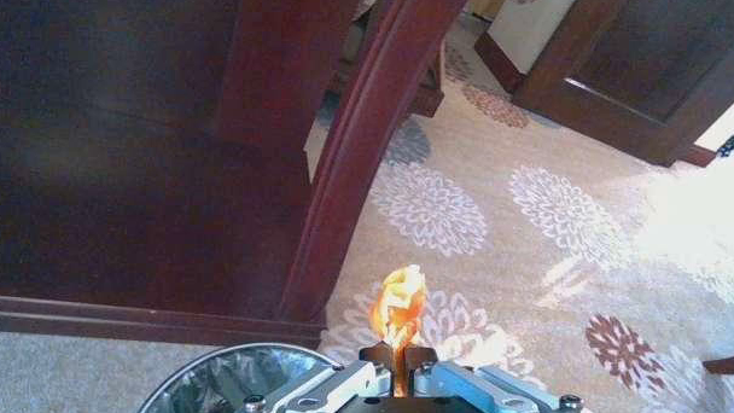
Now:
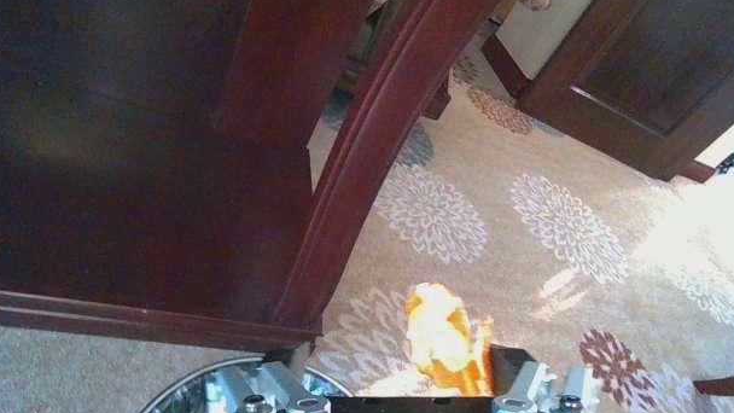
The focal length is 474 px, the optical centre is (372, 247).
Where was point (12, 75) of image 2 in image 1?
[16, 94]
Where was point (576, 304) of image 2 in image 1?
[580, 291]
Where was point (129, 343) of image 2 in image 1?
[140, 344]
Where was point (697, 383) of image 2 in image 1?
[706, 363]
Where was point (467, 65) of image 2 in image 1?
[461, 64]
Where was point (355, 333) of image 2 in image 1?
[360, 327]
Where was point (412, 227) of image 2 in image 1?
[412, 223]
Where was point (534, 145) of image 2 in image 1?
[531, 138]
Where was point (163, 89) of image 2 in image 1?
[161, 100]
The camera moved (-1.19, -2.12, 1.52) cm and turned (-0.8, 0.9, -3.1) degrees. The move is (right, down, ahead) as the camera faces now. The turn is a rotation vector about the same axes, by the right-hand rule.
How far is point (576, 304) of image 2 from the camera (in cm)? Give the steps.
Match in image 1: (580, 291)
Lens distortion: small
Corrected for the turn = (580, 291) rotated by (0.8, -0.9, 3.1) degrees = (568, 295)
Disparity in y = 295 - 304 = -9 px, too small to triangulate
Depth by eye ~ 116.5 cm
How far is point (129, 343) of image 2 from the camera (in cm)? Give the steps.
Match in image 1: (140, 344)
Lens distortion: small
Corrected for the turn = (140, 344) rotated by (0.8, -0.9, 3.1) degrees = (127, 325)
Disparity in y = 325 - 343 = -18 px
Pixels from centre = 325 - 247 = 78 px
Depth = (focal length * move down - pixels from centre * move ahead) / disparity = (474 * (-2.12) - 78 * 1.52) / (-18) = (-1004.88 - 118.56) / (-18) = -1123.44 / (-18) = 62.4 cm
